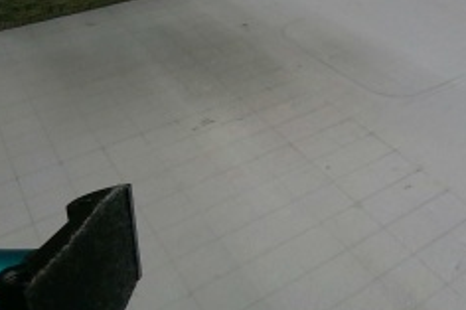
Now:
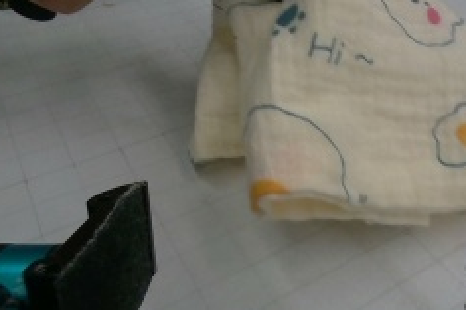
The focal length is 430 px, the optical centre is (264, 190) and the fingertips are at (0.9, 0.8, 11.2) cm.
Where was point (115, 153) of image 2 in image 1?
[98, 152]
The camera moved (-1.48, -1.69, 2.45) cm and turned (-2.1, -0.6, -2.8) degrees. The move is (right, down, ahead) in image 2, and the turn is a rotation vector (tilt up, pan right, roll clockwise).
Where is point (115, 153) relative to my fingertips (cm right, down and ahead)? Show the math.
Same point in image 1: (98, 152)
Lens distortion: small
With the camera's turn undone = (98, 152) rotated by (2.1, 0.6, 2.8) degrees = (105, 128)
Disparity in y = 128 - 153 = -25 px
Pixels from centre = 128 - 190 = -62 px
Depth = (focal length * move down - pixels from centre * move ahead) / disparity = (430 * (-1.69) - (-62) * 2.45) / (-25) = (-726.7 - (-151.9)) / (-25) = -574.8 / (-25) = 23.0 cm
Right of the camera = (x - centre x) * depth / focal length = (115 - 264) * 23.0 / 430 = -8.0 cm
Down from the camera = (y - centre y) * depth / focal length = (153 - 190) * 23.0 / 430 = -2.0 cm
Offset = (right, down, depth) - fingertips = (-8.0, -2.0, 23.0) - (0.9, 0.8, 11.2) = (-8.9, -2.8, 11.8) cm
Is that point where the fingertips would close? no
